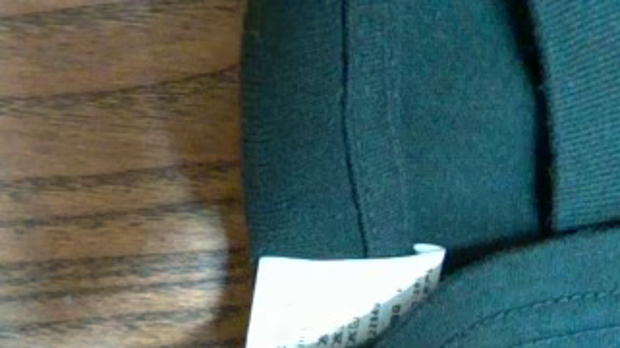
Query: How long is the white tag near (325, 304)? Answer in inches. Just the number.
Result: 1.1
